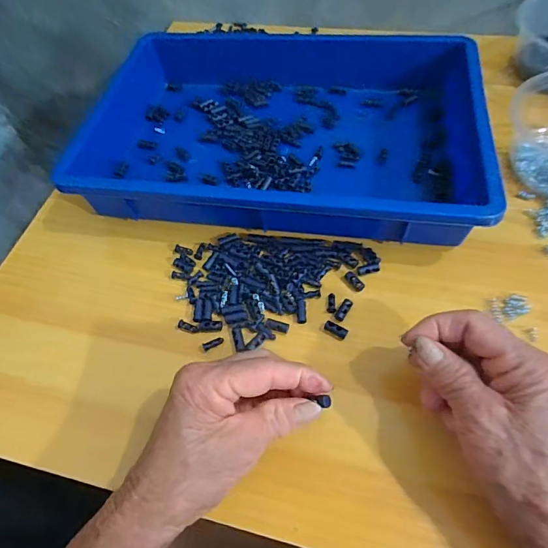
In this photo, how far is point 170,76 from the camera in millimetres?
459

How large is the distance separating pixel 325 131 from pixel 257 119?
0.255 feet

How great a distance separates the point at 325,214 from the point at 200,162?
15.6 cm

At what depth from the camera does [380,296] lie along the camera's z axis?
1.068 feet

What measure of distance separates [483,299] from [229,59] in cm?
38.5

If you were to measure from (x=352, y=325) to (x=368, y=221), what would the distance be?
8.6cm

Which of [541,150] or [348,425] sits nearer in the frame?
[348,425]

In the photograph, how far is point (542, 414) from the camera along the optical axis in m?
0.202

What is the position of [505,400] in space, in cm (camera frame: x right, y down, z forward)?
(12.4, 6.8, 21.3)

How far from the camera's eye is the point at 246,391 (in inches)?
8.99

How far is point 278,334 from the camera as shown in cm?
31.4

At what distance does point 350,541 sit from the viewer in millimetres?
243

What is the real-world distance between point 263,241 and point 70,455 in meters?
0.221

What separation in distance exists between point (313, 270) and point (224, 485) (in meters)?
0.181

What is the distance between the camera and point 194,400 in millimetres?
219

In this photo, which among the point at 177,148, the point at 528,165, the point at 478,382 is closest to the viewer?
the point at 478,382

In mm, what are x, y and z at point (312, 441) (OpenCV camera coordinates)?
(26, 115, 271)

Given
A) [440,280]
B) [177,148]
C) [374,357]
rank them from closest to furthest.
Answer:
1. [374,357]
2. [440,280]
3. [177,148]

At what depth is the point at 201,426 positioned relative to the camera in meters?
0.217

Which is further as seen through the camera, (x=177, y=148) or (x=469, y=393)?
(x=177, y=148)

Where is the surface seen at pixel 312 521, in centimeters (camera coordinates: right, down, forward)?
(2.4, 15.6, 25.0)

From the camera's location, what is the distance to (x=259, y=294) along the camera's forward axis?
1.072 feet

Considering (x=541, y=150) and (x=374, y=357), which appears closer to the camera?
(x=374, y=357)
